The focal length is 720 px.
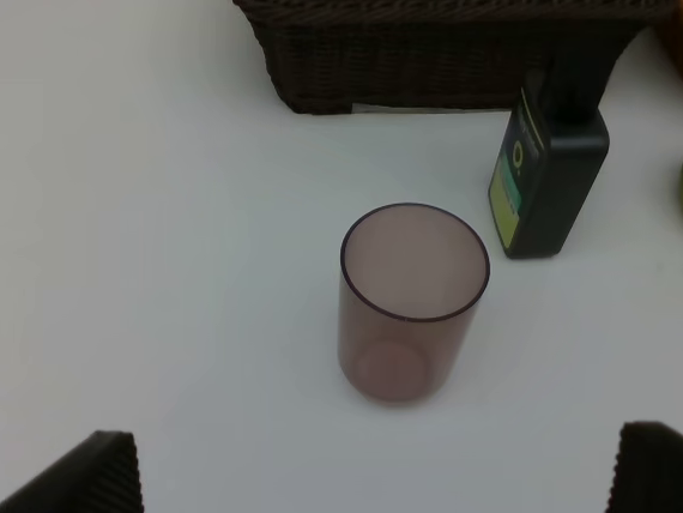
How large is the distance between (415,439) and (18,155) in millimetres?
337

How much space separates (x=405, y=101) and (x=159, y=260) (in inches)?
8.74

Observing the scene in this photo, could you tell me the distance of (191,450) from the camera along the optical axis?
0.379 metres

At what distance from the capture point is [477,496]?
1.212 ft

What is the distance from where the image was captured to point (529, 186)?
1.379ft

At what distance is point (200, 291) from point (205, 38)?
26.8 centimetres

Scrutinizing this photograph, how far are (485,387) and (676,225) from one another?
20.0cm

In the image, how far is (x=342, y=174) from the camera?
521 millimetres

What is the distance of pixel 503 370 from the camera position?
1.377ft

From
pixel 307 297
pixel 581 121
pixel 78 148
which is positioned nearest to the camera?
pixel 581 121

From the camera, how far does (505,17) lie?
1.513 ft

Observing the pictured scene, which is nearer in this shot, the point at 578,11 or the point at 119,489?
the point at 119,489

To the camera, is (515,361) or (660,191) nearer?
(515,361)

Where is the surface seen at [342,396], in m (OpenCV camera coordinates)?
(0.000, 0.078, 0.404)

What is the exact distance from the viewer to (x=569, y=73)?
37.6 cm

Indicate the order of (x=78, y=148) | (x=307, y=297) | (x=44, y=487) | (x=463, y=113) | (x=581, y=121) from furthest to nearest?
(x=463, y=113), (x=78, y=148), (x=307, y=297), (x=581, y=121), (x=44, y=487)

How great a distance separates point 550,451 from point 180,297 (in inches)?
9.07

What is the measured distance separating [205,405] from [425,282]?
13.7cm

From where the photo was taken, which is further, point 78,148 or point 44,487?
point 78,148

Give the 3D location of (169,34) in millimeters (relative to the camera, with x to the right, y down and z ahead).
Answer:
(-143, -186, 619)

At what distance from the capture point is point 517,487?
374 mm

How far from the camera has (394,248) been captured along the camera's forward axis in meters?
0.376

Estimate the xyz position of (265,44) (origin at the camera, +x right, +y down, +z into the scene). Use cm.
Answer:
(-5.3, -14.8, 51.7)
